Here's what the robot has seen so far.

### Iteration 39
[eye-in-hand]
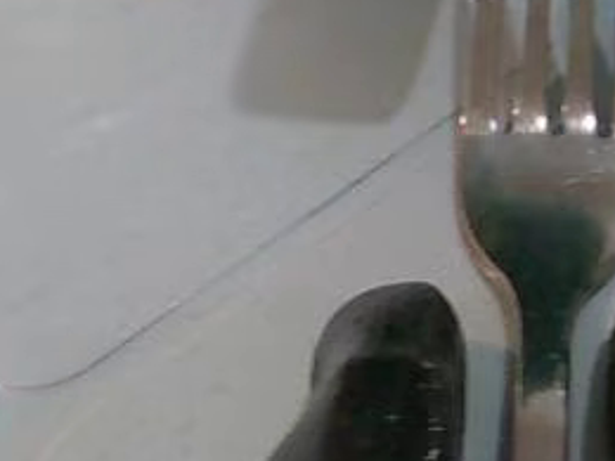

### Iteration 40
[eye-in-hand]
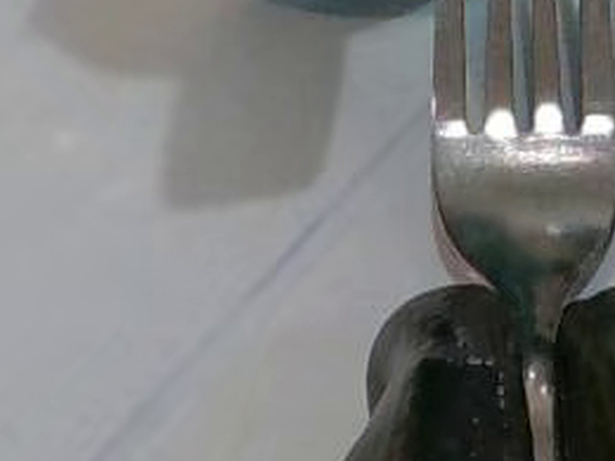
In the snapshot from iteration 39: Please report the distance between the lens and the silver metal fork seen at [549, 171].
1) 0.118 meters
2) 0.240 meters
1
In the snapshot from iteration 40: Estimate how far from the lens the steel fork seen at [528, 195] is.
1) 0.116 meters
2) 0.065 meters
1

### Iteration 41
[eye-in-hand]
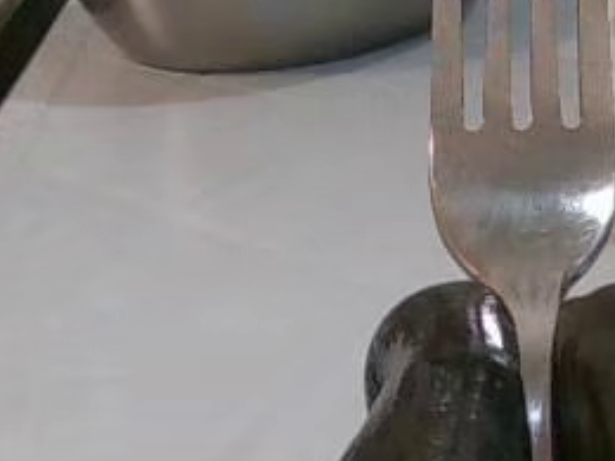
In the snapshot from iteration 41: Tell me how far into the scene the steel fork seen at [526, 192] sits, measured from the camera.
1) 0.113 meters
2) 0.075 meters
1
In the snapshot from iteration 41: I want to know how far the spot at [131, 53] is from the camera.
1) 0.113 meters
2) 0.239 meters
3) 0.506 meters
3
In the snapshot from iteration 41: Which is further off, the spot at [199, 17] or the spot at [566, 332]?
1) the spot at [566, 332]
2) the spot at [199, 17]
2
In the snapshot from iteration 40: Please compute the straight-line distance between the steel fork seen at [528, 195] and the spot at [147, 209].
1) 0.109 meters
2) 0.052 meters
2
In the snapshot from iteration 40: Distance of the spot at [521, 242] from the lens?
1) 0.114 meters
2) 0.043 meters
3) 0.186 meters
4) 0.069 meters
1
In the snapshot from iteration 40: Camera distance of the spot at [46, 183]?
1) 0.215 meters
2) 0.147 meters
2
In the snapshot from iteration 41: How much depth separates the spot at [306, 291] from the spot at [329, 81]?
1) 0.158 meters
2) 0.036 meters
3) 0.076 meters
1
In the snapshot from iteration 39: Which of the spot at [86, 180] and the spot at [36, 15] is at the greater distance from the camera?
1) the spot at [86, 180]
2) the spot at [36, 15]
2
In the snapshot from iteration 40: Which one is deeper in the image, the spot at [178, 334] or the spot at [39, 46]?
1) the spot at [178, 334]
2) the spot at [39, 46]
2
